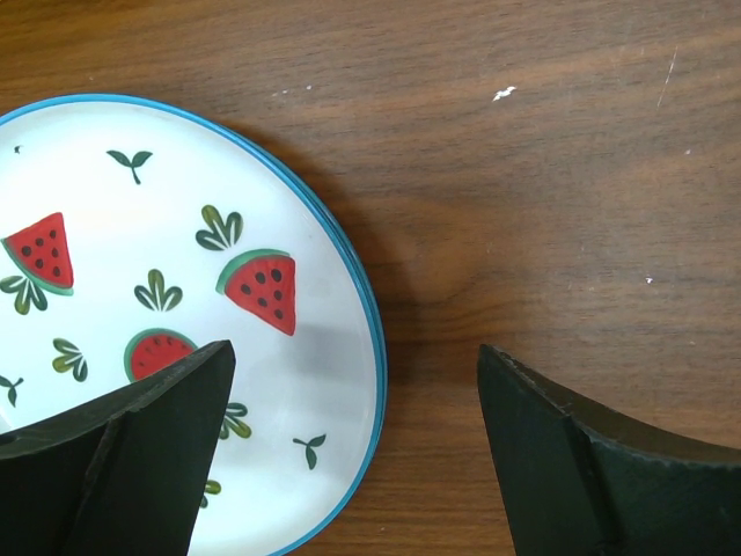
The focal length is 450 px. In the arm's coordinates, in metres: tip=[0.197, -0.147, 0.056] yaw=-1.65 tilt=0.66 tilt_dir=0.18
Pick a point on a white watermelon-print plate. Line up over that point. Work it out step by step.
White watermelon-print plate: at (160, 238)
Spot straight below the gripper: (366, 335)
Gap right in the picture ≈ -0.084 m
Gap up in the picture ≈ 0.034 m
Picture right, in the arm's axes = (cos(yaw), sin(yaw)) = (cos(-1.65), sin(-1.65)) = (-0.079, -0.997)
Picture up, in the arm's axes = (-sin(yaw), cos(yaw)) = (0.997, -0.079)
Move = gap right × picture right + gap up × picture up = -0.084 × (-0.079, -0.997) + 0.034 × (0.997, -0.079) = (0.041, 0.081) m
New position = tip + move = (0.197, -0.147) + (0.041, 0.081) = (0.238, -0.066) m
Distance to move = √(0.041² + 0.081²) = 0.091 m
Lined up before the move (within 0.02 m)? 0.091 ≥ 0.02, so no
